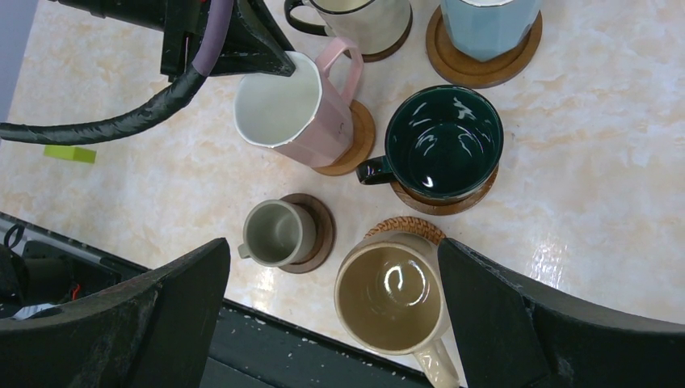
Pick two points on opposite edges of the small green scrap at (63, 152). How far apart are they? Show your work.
Actual span ≈ 7.3 cm
Opposite edges: (43, 149), (95, 157)
Apparent span = √((95 - 43)² + (157 - 149)²) = 53 px
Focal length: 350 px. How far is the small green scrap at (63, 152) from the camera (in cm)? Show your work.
Depth = focal length · actual span / apparent span = 350 · 7.3 / 53 = 48.2 cm
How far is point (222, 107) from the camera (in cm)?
45.4
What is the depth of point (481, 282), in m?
0.104
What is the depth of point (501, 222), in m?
0.335
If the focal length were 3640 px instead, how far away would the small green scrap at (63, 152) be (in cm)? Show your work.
Depth = focal length · actual span / apparent span = 3640 · 7.3 / 53 = 501.4 cm
